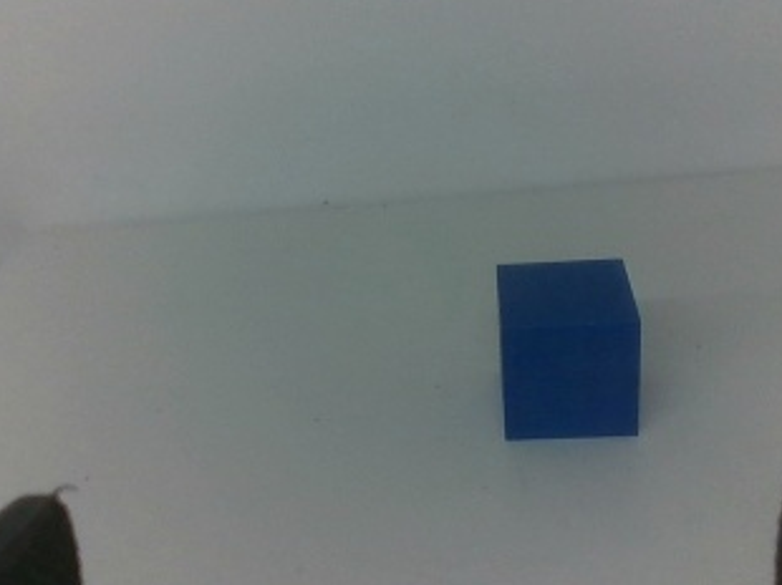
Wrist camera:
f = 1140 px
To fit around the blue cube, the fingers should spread 0.048 m.
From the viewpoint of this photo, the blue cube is 0.411 m away.
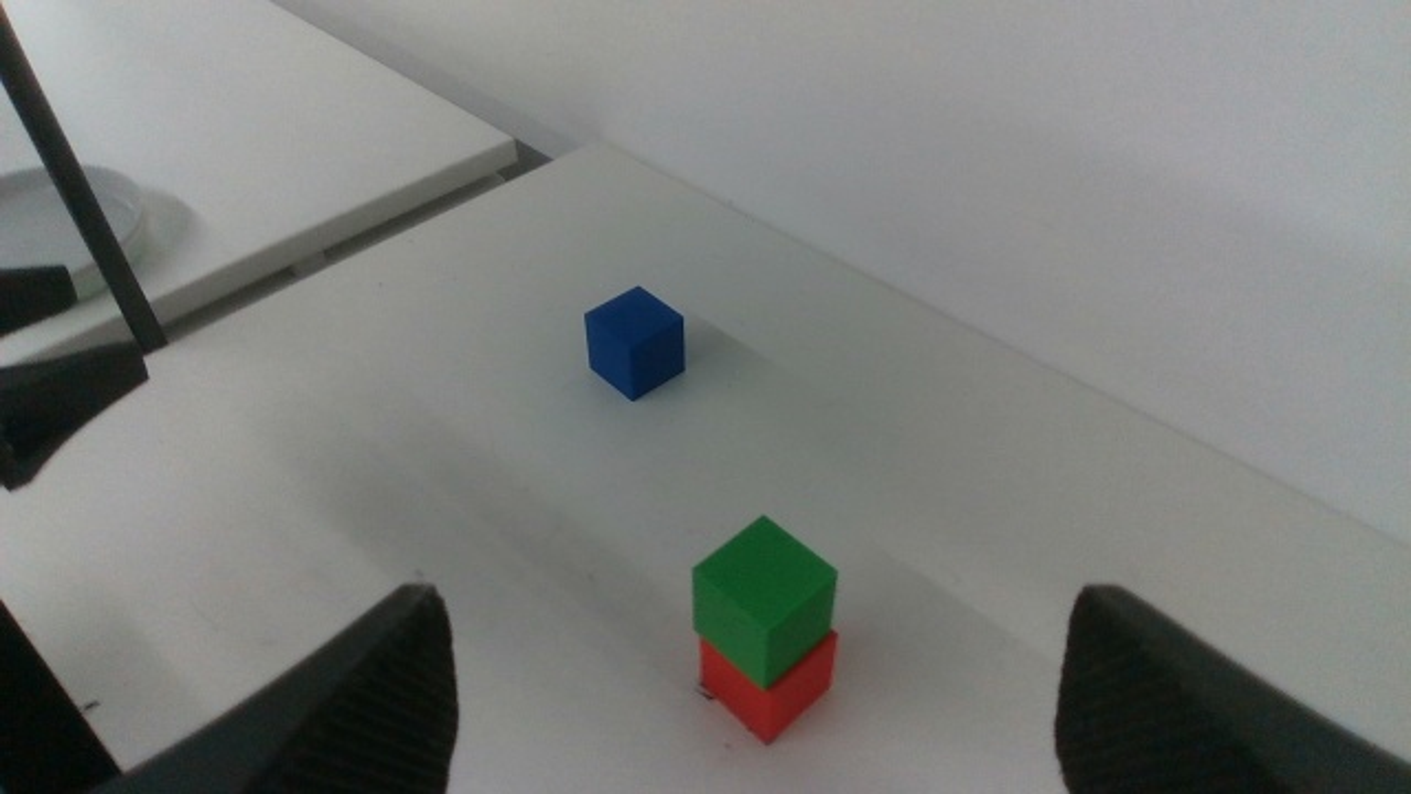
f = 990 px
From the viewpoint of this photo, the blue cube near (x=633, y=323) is 0.672 m away.
